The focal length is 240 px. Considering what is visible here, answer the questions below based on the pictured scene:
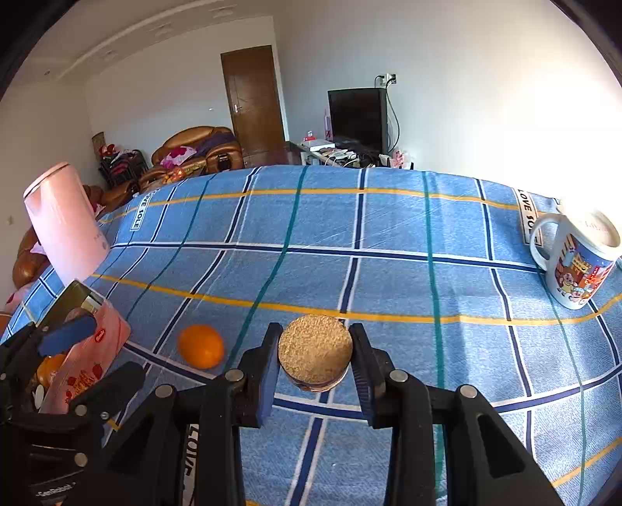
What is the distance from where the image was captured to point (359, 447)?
11.1 centimetres

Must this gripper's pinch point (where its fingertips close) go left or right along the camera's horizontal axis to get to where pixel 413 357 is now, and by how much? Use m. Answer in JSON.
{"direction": "right", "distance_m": 0.070}

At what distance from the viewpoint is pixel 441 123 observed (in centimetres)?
97.1

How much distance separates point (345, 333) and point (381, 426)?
0.047m

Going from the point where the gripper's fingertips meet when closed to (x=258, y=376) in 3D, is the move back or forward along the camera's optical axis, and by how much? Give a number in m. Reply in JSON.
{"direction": "back", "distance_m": 0.051}

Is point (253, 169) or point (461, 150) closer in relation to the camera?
point (253, 169)

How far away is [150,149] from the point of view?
9.874 feet

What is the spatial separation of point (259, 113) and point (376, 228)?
14.315 feet

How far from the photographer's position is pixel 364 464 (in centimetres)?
10.2

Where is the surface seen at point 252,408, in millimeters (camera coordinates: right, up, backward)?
(-20, -46, -66)

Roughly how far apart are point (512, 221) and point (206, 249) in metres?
0.389

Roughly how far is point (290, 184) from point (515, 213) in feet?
0.972

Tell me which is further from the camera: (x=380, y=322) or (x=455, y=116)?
(x=455, y=116)

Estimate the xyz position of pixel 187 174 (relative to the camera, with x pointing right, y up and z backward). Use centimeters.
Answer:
(-116.2, 85.7, -185.1)

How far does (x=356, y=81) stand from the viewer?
1.474m

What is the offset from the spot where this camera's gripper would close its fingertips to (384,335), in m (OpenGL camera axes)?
(0.053, -0.015, -0.042)

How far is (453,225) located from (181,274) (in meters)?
0.320

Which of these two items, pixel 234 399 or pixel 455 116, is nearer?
pixel 234 399

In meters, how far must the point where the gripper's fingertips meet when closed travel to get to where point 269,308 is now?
0.085

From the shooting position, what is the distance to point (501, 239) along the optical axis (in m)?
0.213

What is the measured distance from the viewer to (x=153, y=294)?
233mm

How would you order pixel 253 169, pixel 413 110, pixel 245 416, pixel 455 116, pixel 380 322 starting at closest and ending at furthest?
pixel 245 416, pixel 380 322, pixel 253 169, pixel 455 116, pixel 413 110

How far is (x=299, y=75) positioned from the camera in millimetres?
2428

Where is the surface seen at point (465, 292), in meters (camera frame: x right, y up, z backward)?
(0.141, -0.022, -0.189)

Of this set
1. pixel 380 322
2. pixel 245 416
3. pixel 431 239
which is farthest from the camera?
pixel 431 239

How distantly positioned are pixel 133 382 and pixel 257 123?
4.499m

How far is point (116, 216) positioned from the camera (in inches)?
15.59
